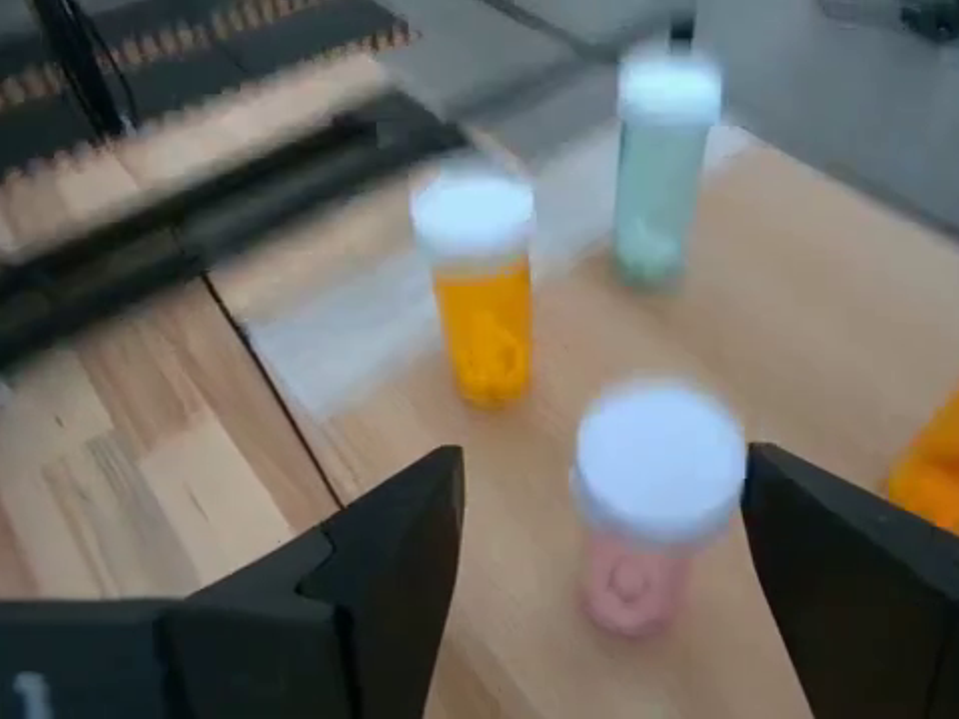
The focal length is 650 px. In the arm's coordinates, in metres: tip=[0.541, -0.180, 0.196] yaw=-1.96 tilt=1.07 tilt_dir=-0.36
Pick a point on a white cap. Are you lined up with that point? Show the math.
White cap: pixel (659, 477)
Spot straight below the gripper: (609, 472)
Gap right in the picture ≈ 0.006 m
Gap up in the picture ≈ -0.007 m
Picture right, in the arm's axes = (cos(yaw), sin(yaw)) = (cos(-1.96), sin(-1.96)) = (-0.379, -0.925)
Picture up, in the arm's axes = (-sin(yaw), cos(yaw)) = (0.925, -0.379)
Move = gap right × picture right + gap up × picture up = 0.006 × (-0.379, -0.925) + (-0.007) × (0.925, -0.379) = (-0.009, -0.003) m
Target = tip + move = (0.541, -0.180) + (-0.009, -0.003) = (0.532, -0.183) m
Length of the move = √((-0.009)² + (-0.003)²) = 0.009 m
Lined up (within 0.02 m)? 0.009 < 0.02, so yes
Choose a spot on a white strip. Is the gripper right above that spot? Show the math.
White strip: pixel (361, 331)
Spot straight below the gripper: (609, 472)
Gap right in the picture ≈ -0.070 m
Gap up in the picture ≈ 0.078 m
Picture right, in the arm's axes = (cos(yaw), sin(yaw)) = (cos(-1.96), sin(-1.96)) = (-0.379, -0.925)
Picture up, in the arm's axes = (-sin(yaw), cos(yaw)) = (0.925, -0.379)
Move = gap right × picture right + gap up × picture up = -0.070 × (-0.379, -0.925) + 0.078 × (0.925, -0.379) = (0.099, 0.035) m
Target = tip + move = (0.541, -0.180) + (0.099, 0.035) = (0.640, -0.145) m
Length of the move = √(0.099² + 0.035²) = 0.105 m
Lined up (within 0.02 m)? 0.105 ≥ 0.02, so no
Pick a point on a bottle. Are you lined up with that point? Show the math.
Bottle: pixel (471, 209)
Spot straight below the gripper: (609, 472)
Gap right in the picture ≈ -0.026 m
Gap up in the picture ≈ 0.056 m
Picture right, in the arm's axes = (cos(yaw), sin(yaw)) = (cos(-1.96), sin(-1.96)) = (-0.379, -0.925)
Picture up, in the arm's axes = (-sin(yaw), cos(yaw)) = (0.925, -0.379)
Move = gap right × picture right + gap up × picture up = -0.026 × (-0.379, -0.925) + 0.056 × (0.925, -0.379) = (0.062, 0.003) m
Target = tip + move = (0.541, -0.180) + (0.062, 0.003) = (0.603, -0.177) m
Length of the move = √(0.062² + 0.003²) = 0.062 m
Lined up (within 0.02 m)? 0.062 ≥ 0.02, so no
